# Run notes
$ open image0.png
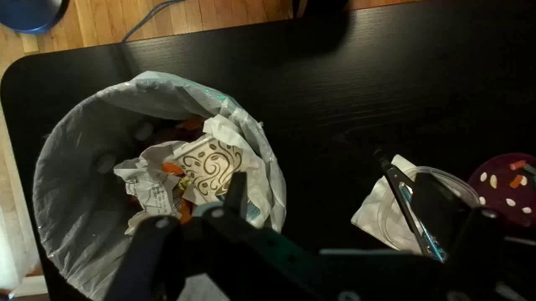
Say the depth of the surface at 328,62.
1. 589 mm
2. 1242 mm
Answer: 1. 589 mm
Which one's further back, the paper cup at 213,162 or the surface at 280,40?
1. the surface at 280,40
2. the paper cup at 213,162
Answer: 1. the surface at 280,40
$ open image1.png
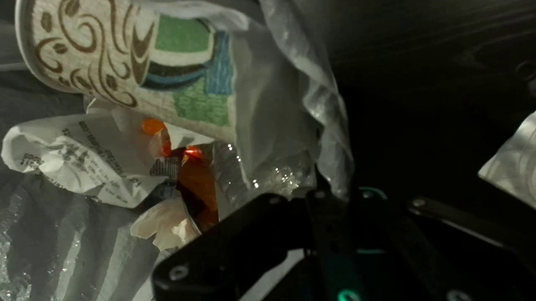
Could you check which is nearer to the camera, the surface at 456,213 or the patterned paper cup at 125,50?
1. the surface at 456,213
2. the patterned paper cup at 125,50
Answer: 1. the surface at 456,213
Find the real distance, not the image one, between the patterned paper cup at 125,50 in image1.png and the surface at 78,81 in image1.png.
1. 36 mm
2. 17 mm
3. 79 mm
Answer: 1. 36 mm
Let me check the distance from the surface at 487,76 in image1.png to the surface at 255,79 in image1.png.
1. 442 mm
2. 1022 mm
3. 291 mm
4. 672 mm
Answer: 1. 442 mm
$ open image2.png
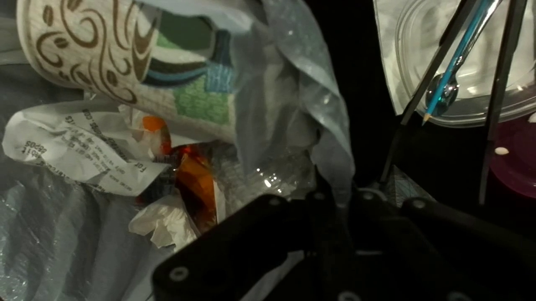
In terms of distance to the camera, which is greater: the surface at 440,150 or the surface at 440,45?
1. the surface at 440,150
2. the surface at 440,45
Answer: 1. the surface at 440,150
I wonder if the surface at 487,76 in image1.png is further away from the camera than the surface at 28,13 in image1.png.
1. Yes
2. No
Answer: 1. Yes
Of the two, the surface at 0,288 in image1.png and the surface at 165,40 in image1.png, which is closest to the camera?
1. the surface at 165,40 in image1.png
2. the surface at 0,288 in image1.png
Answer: 1. the surface at 165,40 in image1.png
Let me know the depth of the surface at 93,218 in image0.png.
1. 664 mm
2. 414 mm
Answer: 2. 414 mm
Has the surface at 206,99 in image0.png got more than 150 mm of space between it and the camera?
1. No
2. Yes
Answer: 2. Yes
